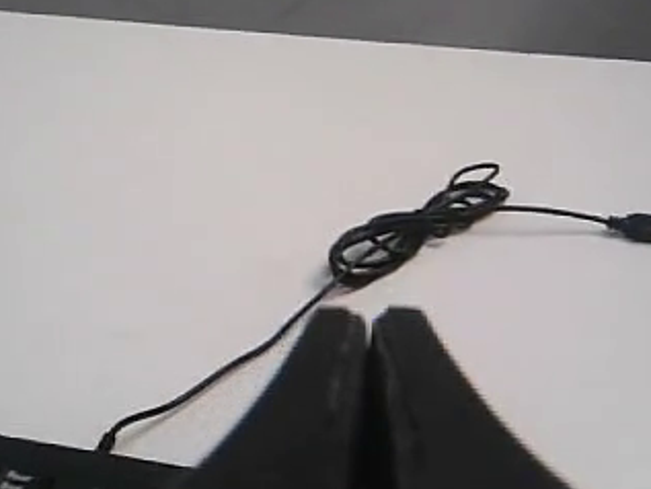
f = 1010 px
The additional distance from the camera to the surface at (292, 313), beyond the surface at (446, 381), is 30.1 cm.
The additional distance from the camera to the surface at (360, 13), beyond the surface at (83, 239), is 54.8 cm.
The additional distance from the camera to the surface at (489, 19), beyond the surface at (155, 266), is 54.4 cm.
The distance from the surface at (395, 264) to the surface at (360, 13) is 61.8 cm.
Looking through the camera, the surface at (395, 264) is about 41.8 cm away.
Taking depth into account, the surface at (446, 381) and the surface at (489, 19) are 91.4 cm apart.
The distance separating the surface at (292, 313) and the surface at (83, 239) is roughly 10.4 cm.
